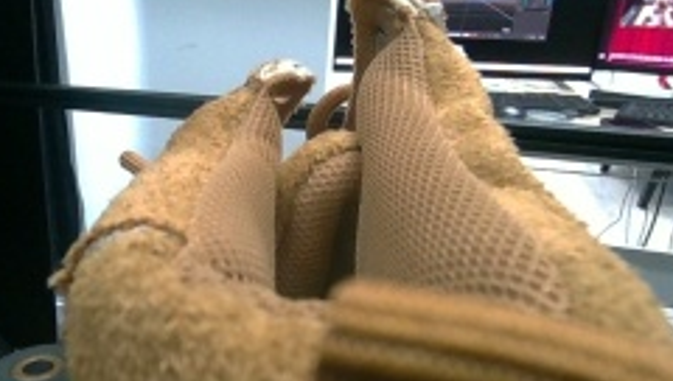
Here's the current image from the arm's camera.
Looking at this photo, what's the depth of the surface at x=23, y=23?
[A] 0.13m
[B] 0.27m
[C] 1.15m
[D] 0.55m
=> [C]
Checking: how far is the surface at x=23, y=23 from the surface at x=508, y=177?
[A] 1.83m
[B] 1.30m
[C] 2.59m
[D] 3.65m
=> [B]
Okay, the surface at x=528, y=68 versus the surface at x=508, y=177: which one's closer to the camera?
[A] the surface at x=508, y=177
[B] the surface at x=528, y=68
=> [A]
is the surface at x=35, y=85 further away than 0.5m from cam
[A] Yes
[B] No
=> [A]
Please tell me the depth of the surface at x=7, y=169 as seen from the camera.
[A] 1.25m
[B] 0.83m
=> [A]
